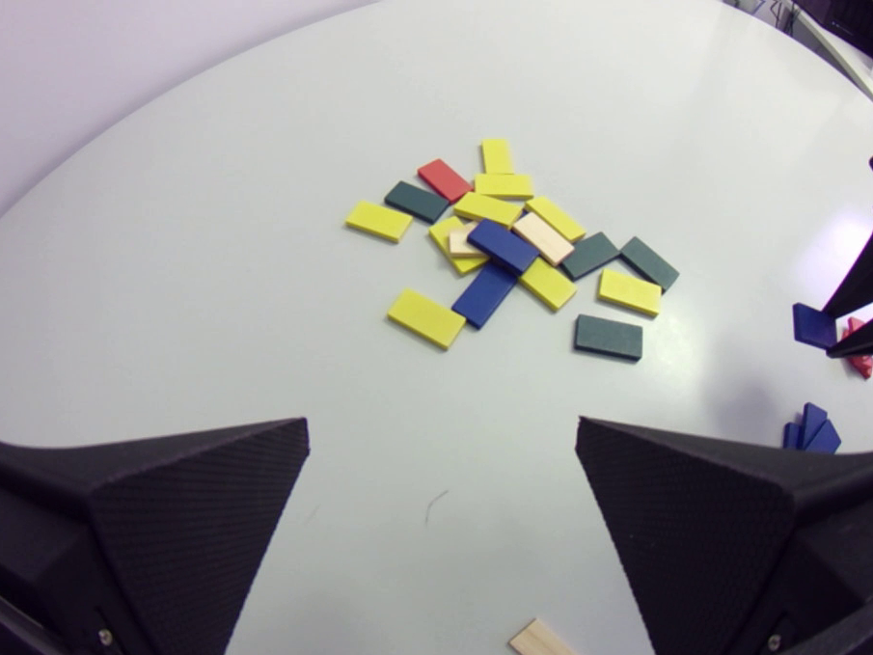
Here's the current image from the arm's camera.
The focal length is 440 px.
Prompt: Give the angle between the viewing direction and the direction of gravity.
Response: 27°.

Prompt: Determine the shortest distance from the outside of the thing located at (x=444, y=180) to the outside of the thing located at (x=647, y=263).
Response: 113 mm.

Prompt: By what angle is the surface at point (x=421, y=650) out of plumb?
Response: 90°.

